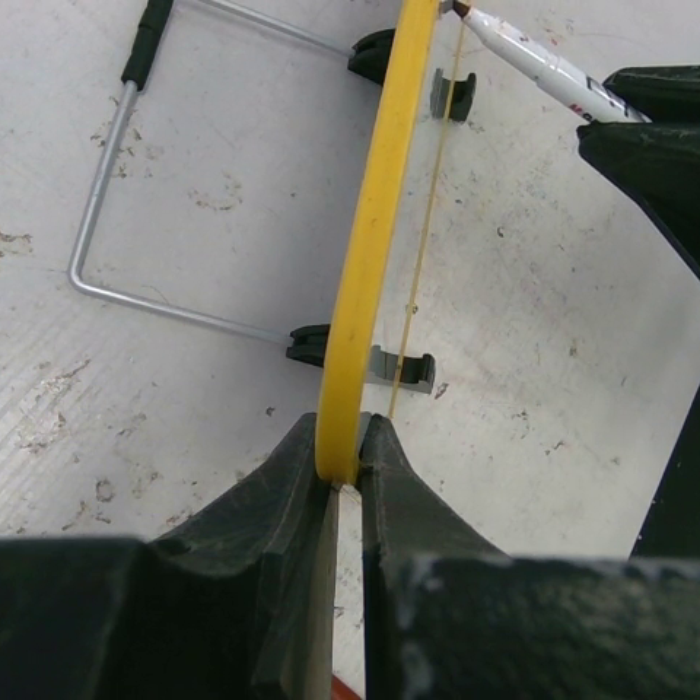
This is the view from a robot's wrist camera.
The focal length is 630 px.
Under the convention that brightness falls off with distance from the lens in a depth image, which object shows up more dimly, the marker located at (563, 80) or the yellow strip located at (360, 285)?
The marker
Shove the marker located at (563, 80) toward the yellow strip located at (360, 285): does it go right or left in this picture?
Left
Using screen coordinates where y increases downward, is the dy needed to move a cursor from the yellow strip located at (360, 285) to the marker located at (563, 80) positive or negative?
Negative
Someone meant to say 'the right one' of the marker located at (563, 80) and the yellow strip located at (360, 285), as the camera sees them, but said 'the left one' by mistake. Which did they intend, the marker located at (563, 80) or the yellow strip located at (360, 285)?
The marker
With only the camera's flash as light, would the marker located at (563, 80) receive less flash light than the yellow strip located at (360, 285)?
Yes
